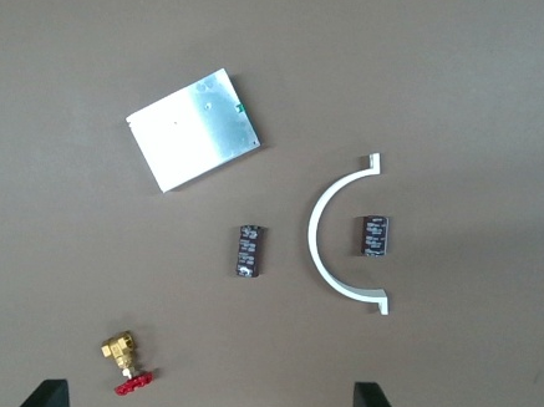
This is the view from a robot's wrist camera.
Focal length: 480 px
[request] Roughly how far is the surface at (299,381) from the surface at (452,291) in the actual scene? I need it in cm.
[reply] 23.1 centimetres
[request] Measure the straight-line distance from the surface at (47,66) to the surface at (294,92). I need it in cm.
[reply] 31.2 centimetres
[request] What's the camera depth reading for the surface at (294,92)? I need it in cm.
[reply] 60.7 centimetres
[request] What is the depth value of the surface at (47,66)? I need it in cm.
[reply] 59.8 centimetres
[request] The surface at (362,107) — depth? I need it in cm.
[reply] 60.9 centimetres
[request] please estimate depth for the surface at (152,259)
I need it in cm.
[reply] 62.1 centimetres
